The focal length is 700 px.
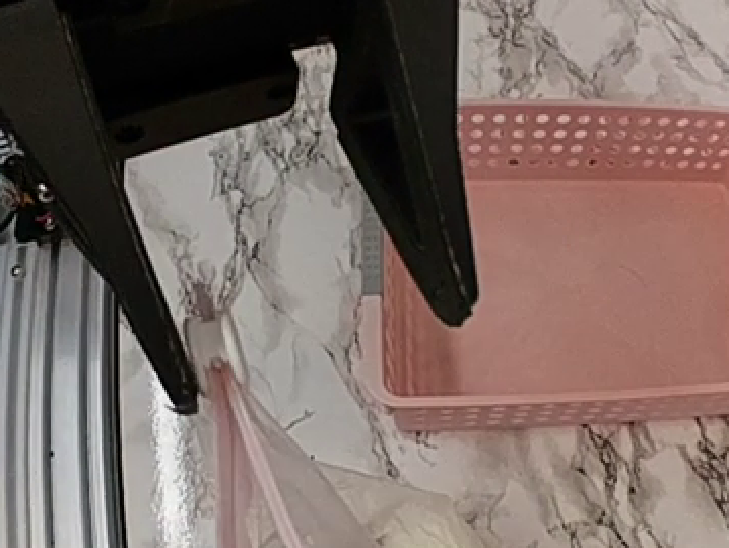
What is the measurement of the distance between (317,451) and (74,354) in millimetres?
193

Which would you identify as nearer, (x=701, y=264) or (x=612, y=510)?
(x=612, y=510)

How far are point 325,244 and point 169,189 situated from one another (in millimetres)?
139

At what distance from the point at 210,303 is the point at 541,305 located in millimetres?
230

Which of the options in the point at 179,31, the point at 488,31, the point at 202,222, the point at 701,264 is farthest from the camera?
the point at 488,31

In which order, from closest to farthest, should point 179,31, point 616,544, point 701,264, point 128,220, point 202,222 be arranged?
point 128,220 → point 179,31 → point 616,544 → point 701,264 → point 202,222

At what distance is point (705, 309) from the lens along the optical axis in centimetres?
45.7

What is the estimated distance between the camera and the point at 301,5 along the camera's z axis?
0.510ft

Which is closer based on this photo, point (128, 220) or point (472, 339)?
point (128, 220)

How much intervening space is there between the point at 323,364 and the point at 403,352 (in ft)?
0.182

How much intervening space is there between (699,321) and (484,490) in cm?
19.4

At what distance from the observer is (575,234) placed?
491mm

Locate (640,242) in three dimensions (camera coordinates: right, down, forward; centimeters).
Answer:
(20.1, -2.3, 48.5)

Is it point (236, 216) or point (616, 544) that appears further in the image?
point (236, 216)

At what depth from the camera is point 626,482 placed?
0.407 m

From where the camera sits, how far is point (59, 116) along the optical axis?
4.36 inches

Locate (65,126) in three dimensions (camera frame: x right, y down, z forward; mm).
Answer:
(-51, -25, 111)

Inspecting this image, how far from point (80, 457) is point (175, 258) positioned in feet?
0.525

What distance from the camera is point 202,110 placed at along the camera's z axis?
0.167 metres

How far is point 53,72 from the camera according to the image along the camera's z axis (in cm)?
11.1

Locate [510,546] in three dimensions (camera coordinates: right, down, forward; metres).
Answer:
(0.086, 0.165, 0.394)

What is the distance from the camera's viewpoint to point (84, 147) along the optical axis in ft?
0.367

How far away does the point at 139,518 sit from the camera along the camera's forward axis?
16.39 inches
